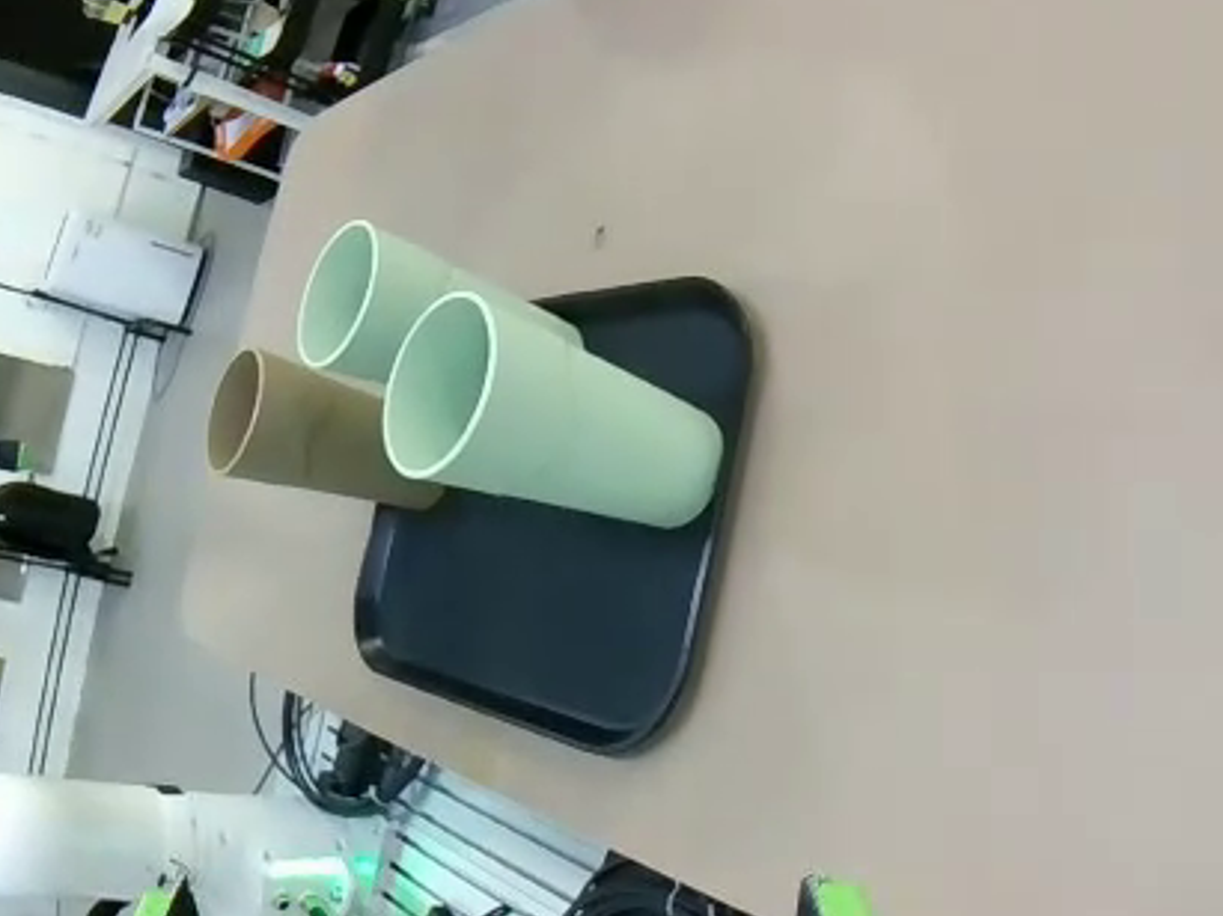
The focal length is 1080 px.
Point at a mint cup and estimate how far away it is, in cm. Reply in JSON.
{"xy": [504, 411], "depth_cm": 44.6}
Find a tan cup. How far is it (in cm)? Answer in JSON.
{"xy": [293, 426], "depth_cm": 65.9}
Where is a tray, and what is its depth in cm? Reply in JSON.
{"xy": [549, 620], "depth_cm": 63.1}
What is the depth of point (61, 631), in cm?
421.3
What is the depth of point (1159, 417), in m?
0.356
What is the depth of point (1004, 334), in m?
0.419
